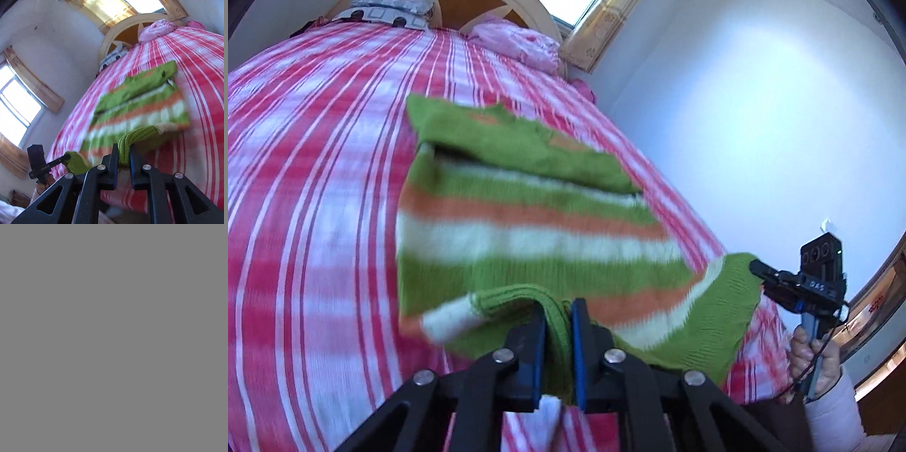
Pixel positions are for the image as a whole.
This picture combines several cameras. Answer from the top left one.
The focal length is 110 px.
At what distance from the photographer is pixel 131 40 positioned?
151.0cm

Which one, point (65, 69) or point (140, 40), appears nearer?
point (140, 40)

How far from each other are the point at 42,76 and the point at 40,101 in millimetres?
446

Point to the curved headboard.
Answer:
(129, 22)

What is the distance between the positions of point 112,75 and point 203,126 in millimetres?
874

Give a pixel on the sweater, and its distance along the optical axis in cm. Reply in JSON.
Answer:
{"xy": [138, 106], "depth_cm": 32.6}

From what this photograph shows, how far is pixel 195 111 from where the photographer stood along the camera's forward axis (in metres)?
0.179

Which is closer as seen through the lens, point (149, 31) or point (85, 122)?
point (85, 122)

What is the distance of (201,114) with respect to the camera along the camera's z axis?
0.530 ft

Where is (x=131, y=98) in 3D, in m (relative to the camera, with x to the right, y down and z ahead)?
(0.072, -0.050, 0.388)

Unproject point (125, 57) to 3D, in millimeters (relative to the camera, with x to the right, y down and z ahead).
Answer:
(159, -725, 1260)

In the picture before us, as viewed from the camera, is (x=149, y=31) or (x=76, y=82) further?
(x=76, y=82)

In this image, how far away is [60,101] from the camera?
1673 mm

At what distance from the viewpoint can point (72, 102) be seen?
1891mm

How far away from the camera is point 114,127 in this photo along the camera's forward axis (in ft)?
1.125

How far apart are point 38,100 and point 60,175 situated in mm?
1650

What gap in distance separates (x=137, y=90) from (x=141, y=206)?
360 millimetres

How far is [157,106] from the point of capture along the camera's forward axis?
26.9 centimetres

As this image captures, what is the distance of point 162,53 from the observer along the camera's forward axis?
0.543m
